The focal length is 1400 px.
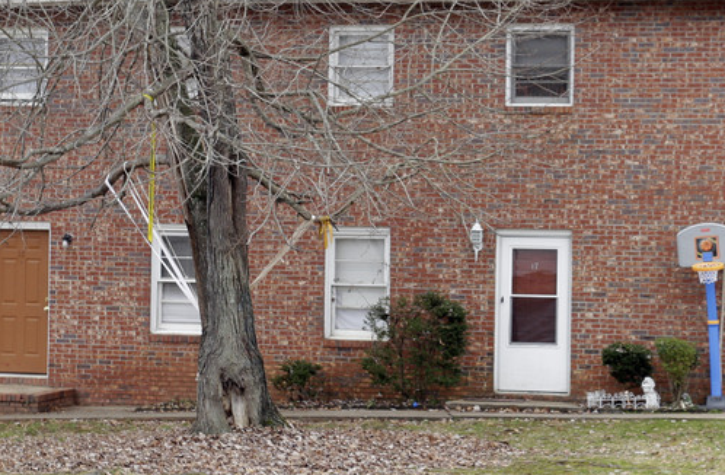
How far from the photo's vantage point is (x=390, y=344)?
1771 cm

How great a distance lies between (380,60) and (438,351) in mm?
3738

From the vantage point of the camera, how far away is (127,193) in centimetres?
1843

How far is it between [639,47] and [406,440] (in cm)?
632

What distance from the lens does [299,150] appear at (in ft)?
41.8

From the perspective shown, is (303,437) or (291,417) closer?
(303,437)

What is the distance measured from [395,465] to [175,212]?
727cm

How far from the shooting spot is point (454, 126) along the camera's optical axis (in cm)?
1621

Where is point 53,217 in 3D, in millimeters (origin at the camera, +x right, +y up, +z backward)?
(-4178, 277, -19466)

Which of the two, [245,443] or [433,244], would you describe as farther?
[433,244]

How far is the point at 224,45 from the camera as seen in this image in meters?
12.1

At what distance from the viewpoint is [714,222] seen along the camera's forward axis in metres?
17.0

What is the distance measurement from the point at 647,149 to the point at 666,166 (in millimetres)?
324

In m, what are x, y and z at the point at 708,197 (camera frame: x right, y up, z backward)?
(4.30, 0.49, -17.09)

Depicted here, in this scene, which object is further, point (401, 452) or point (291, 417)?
point (291, 417)

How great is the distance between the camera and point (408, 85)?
13.2 metres

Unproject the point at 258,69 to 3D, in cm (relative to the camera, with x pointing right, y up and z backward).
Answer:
(-94, 153, -1276)

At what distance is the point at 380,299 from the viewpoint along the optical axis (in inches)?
726

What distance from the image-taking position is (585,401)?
57.3 ft

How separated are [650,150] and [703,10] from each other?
1873 mm

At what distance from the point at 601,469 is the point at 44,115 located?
6.12m
